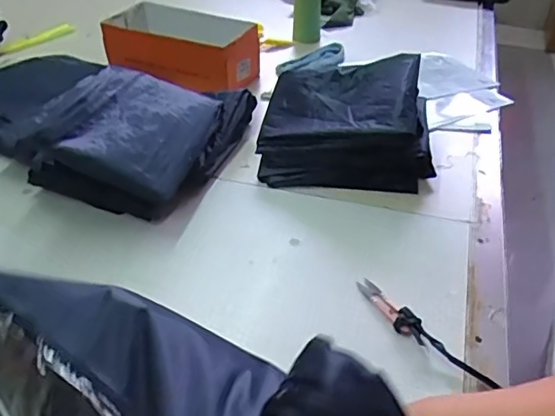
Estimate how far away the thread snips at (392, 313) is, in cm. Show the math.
Endpoints: (356, 282), (424, 344)
Physical size ≈ 11.5 cm
Apparent size = sqrt((424 - 356)^2 + (344 - 282)^2) = 92 px
Focal length ≈ 530 px
Depth = focal length * physical size / apparent size = 530 * 11.5 / 92 = 66.2 cm
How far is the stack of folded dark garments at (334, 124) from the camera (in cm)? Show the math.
Endpoints: (258, 134), (429, 134)
Physical size ≈ 29.3 cm
Apparent size = 429 - 258 = 171 px
Depth = focal length * physical size / apparent size = 530 * 29.3 / 171 = 90.8 cm
